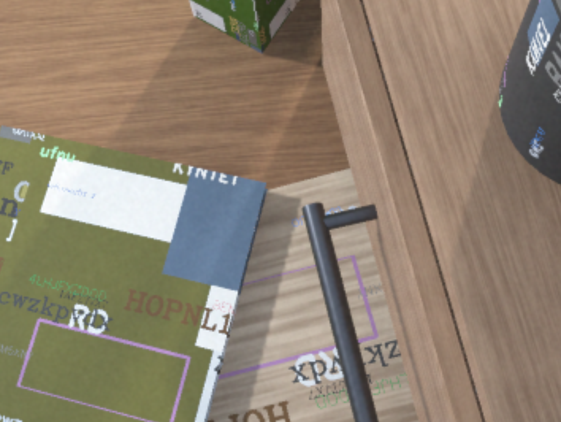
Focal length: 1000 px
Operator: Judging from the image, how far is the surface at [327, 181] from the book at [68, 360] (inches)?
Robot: 7.2 inches
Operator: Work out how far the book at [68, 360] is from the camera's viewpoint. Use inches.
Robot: 22.1 inches
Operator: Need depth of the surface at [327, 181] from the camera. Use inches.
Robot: 23.5 inches
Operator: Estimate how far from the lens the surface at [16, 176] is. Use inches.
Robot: 23.4 inches
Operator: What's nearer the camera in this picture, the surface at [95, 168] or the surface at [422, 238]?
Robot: The surface at [422, 238]
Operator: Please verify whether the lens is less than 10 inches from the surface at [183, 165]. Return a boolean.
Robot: False
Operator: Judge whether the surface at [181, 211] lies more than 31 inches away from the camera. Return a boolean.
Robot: False
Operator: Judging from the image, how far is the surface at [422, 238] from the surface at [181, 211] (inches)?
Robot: 7.6 inches
